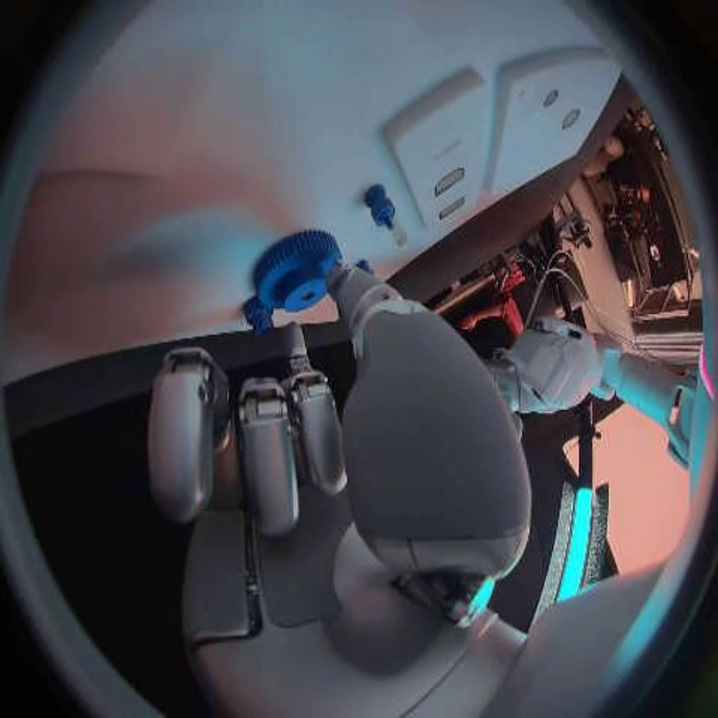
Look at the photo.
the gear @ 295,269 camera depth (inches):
5
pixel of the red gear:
no red gear in view
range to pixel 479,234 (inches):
10
